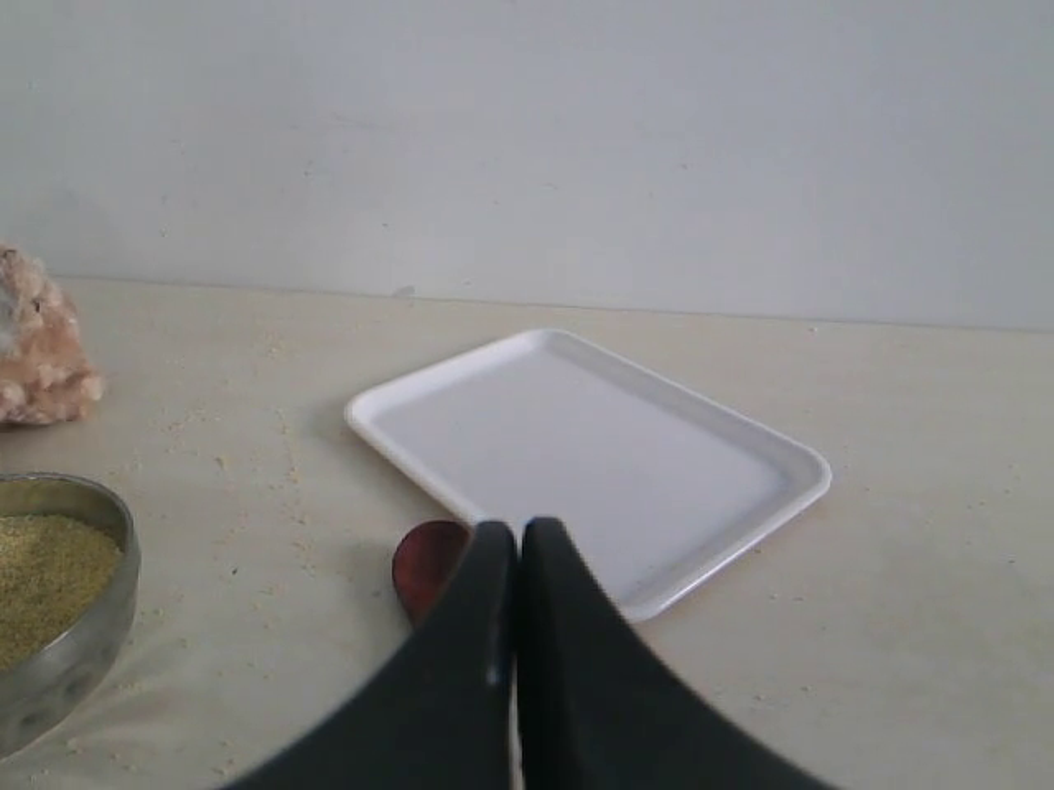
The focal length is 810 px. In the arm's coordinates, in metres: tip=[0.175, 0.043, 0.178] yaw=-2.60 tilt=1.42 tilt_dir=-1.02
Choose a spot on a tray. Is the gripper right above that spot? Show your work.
Tray: pixel (536, 423)
Spot straight below the gripper: below the picture
Error right in the picture ≈ 0.006 m
Error up in the picture ≈ 0.353 m
Picture right, in the arm's axes = (cos(yaw), sin(yaw)) = (cos(-2.60), sin(-2.60)) = (-0.857, -0.516)
Picture up, in the arm's axes = (-sin(yaw), cos(yaw)) = (0.516, -0.857)
Move = error right · picture right + error up · picture up = 0.006 · (-0.857, -0.516) + 0.353 · (0.516, -0.857) = (0.177, -0.306) m
Goal = tip + move = (0.175, 0.043) + (0.177, -0.306) = (0.352, -0.263) m
Distance to move = √(0.177² + (-0.306)²) = 0.354 m
Lined up (within 0.02 m)? 0.354 ≥ 0.02, so no
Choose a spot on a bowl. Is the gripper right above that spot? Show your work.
Bowl: pixel (41, 690)
Spot straight below the gripper: below the picture
Error right in the picture ≈ -0.178 m
Error up in the picture ≈ 0.114 m
Picture right, in the arm's axes = (cos(yaw), sin(yaw)) = (cos(-2.60), sin(-2.60)) = (-0.857, -0.516)
Picture up, in the arm's axes = (-sin(yaw), cos(yaw)) = (0.516, -0.857)
Move = error right · picture right + error up · picture up = -0.178 · (-0.857, -0.516) + 0.114 · (0.516, -0.857) = (0.211, -0.006) m
Goal = tip + move = (0.175, 0.043) + (0.211, -0.006) = (0.386, 0.037) m
Distance to move = √(0.211² + (-0.006)²) = 0.211 m
Lined up (within 0.02 m)? 0.211 ≥ 0.02, so no
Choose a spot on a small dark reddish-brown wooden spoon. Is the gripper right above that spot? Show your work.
Small dark reddish-brown wooden spoon: pixel (430, 552)
Spot straight below the gripper: below the picture
Error right in the picture ≈ -0.048 m
Error up in the picture ≈ 0.210 m
Picture right, in the arm's axes = (cos(yaw), sin(yaw)) = (cos(-2.60), sin(-2.60)) = (-0.857, -0.516)
Picture up, in the arm's axes = (-sin(yaw), cos(yaw)) = (0.516, -0.857)
Move = error right · picture right + error up · picture up = -0.048 · (-0.857, -0.516) + 0.210 · (0.516, -0.857) = (0.149, -0.155) m
Goal = tip + move = (0.175, 0.043) + (0.149, -0.155) = (0.324, -0.112) m
Distance to move = √(0.149² + (-0.155)²) = 0.215 m
Lined up (within 0.02 m)? 0.215 ≥ 0.02, so no
